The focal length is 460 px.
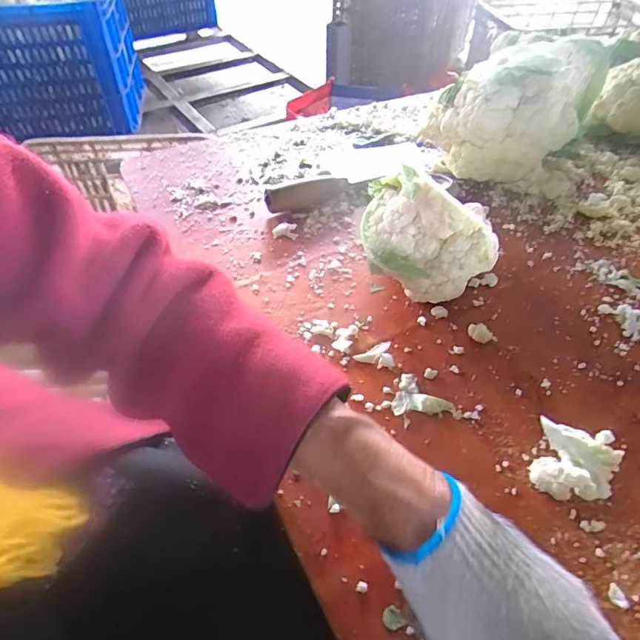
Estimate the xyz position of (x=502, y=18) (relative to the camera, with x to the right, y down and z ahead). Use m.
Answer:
(0.575, -0.950, 1.464)

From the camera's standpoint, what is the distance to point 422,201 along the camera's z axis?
0.334 meters

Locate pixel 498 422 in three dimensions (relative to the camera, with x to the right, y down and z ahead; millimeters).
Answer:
(132, 76, 343)

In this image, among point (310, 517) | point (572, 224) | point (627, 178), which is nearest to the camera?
point (310, 517)

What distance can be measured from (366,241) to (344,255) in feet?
0.319

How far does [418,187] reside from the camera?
0.331m

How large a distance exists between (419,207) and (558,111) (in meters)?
0.239

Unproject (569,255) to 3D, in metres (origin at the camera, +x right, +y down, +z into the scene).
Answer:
(0.251, -0.065, 0.468)

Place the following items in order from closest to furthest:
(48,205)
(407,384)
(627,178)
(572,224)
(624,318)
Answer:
(48,205)
(407,384)
(624,318)
(572,224)
(627,178)

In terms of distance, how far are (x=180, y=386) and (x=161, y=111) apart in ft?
4.042

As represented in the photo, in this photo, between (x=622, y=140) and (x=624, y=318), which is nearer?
(x=624, y=318)

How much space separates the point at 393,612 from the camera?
262 millimetres

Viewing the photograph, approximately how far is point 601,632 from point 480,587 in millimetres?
60

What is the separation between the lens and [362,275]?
448 millimetres

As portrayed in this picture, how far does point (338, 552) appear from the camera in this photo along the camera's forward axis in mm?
283

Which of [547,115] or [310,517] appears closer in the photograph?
[310,517]

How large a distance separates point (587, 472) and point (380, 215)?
0.227 metres

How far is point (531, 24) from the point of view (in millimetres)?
1473

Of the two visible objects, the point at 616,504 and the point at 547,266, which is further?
the point at 547,266

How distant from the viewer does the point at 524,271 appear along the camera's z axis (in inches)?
17.93

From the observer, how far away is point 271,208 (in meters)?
0.509

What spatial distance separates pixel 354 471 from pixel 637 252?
1.390 ft

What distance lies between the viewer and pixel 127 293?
9.76 inches
